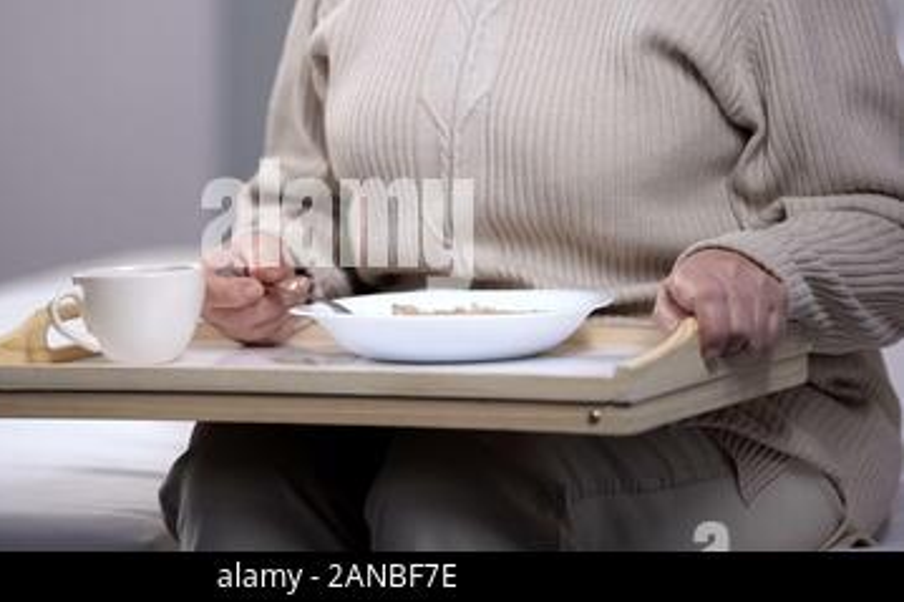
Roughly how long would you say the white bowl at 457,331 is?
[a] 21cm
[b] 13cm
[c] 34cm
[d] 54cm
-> a
